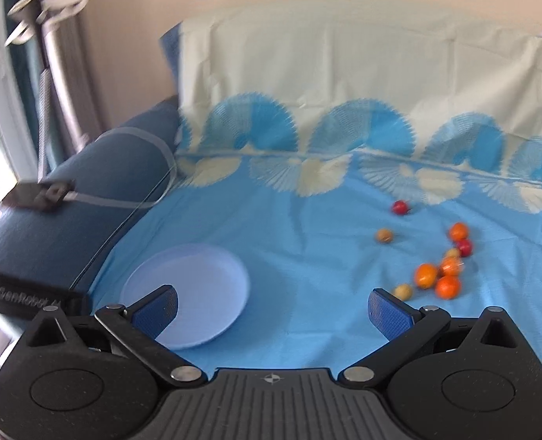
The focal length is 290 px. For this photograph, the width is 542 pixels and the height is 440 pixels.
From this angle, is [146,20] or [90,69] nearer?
[146,20]

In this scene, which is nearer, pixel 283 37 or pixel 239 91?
pixel 283 37

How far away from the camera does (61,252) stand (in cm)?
37.6

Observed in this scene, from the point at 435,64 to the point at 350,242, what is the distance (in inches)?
19.71

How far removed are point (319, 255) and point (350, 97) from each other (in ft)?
1.345

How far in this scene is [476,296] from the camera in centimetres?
36.2

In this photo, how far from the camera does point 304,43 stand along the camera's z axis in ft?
2.013

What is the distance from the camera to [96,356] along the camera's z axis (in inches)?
2.26

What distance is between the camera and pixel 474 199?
1.812ft

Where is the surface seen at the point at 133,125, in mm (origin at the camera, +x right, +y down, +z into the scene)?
(-348, -239, 659)

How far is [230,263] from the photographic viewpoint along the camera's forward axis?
1.481 ft

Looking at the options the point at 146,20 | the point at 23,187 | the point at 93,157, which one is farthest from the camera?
the point at 146,20

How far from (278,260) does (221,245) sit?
109mm

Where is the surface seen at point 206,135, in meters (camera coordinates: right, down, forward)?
(-0.170, -0.222, 0.737)

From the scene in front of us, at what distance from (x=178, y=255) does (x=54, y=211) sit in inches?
8.97

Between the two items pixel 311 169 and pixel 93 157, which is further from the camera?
pixel 311 169

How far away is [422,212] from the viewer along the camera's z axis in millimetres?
535

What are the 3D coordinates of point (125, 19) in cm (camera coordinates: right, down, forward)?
(-51.8, -71.0, 76.4)

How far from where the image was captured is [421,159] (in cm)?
63.0

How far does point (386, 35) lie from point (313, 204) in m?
0.456

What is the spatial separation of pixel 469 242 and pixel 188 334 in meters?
0.481

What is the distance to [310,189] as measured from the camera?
631mm

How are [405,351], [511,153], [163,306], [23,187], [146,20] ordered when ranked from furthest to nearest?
[146,20] → [511,153] → [23,187] → [163,306] → [405,351]
